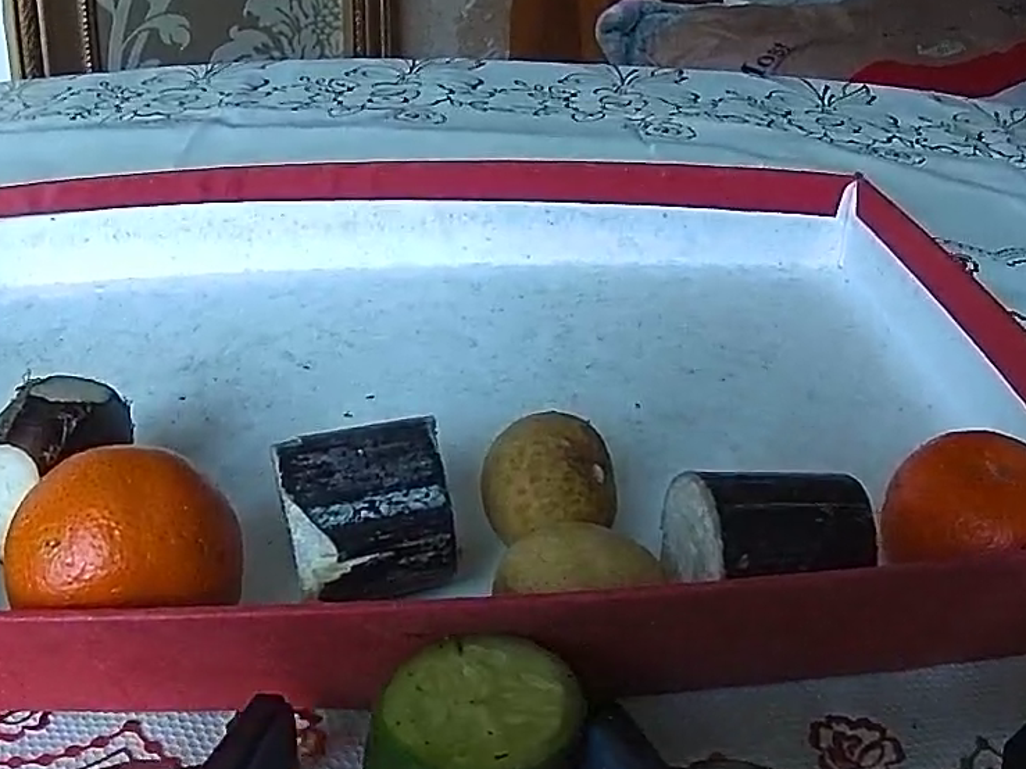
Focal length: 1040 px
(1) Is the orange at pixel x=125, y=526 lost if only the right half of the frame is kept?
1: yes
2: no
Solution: 1
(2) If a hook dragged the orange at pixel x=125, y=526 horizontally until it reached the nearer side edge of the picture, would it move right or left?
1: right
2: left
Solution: 2
